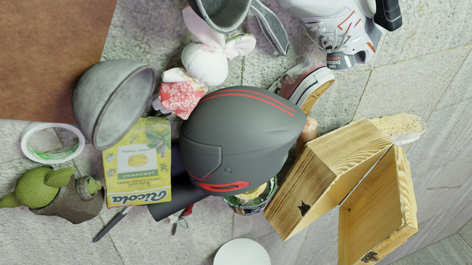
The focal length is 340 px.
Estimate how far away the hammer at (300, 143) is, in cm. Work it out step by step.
Edge pixels: (313, 117), (279, 185)
Actual size across the view ≈ 18.1 cm
Apparent size = √((313 − 279)² + (185 − 117)²) = 76 px
Depth = focal length × actual size ÷ apparent size = 340 × 18.1 ÷ 76 = 81.0 cm
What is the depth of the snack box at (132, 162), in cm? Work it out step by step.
Edge pixels: (140, 117), (140, 205)
Actual size across the view ≈ 16.0 cm
Apparent size = 205 − 117 = 88 px
Depth = focal length × actual size ÷ apparent size = 340 × 16.0 ÷ 88 = 61.8 cm
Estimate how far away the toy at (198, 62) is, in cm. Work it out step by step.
Edge pixels: (206, 22), (163, 114)
Actual size across the view ≈ 16.0 cm
Apparent size = √((206 − 163)² + (114 − 22)²) = 102 px
Depth = focal length × actual size ÷ apparent size = 340 × 16.0 ÷ 102 = 53.3 cm
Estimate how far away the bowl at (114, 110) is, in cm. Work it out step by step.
Edge pixels: (107, 60), (107, 149)
Actual size across the view ≈ 13.0 cm
Apparent size = 149 − 60 = 89 px
Depth = focal length × actual size ÷ apparent size = 340 × 13.0 ÷ 89 = 49.7 cm
